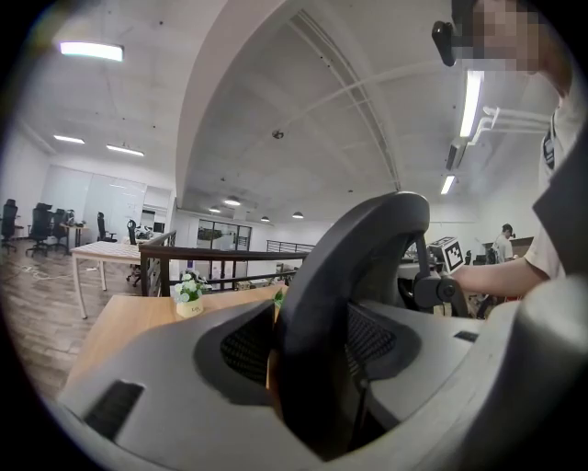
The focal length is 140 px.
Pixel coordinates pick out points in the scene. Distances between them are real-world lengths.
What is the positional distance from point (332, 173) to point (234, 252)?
13.263ft

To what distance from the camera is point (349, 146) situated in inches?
113.83

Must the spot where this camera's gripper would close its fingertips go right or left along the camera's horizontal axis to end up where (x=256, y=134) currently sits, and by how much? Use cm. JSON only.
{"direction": "left", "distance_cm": 95.1}

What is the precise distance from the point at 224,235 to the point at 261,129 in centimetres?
504.4

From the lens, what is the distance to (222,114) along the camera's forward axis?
2.06 m

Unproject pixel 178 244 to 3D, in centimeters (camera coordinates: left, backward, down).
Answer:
(525.2, -500.8, 47.6)

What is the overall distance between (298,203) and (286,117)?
4.27 meters

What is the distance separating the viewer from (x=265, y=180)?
4.98 meters

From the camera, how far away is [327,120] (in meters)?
2.21

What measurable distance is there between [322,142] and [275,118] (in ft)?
3.91

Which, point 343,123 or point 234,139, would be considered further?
point 234,139

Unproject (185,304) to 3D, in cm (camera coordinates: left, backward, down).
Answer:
(51.1, -48.5, 32.4)

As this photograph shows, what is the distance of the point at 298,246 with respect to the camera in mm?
6527

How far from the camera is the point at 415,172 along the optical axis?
10.222 feet

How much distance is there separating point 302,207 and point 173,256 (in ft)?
19.07

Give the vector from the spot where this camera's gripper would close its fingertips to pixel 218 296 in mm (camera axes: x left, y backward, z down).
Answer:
(530, -681, 362)

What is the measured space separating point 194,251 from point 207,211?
6.03 metres

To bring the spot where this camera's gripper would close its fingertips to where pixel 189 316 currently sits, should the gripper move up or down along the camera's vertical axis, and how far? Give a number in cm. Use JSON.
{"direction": "down", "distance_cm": 33.6}

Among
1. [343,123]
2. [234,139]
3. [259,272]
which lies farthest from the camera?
[259,272]

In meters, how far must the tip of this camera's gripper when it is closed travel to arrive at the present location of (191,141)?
2.00

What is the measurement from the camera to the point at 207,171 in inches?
168.22

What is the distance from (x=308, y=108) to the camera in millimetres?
1967

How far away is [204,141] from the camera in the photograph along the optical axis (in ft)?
9.14

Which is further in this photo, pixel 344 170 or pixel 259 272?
pixel 259 272

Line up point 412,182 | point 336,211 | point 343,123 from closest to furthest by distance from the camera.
point 343,123, point 412,182, point 336,211

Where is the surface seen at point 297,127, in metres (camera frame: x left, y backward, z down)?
(0.015, -2.488, -2.219)

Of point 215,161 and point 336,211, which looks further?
point 336,211
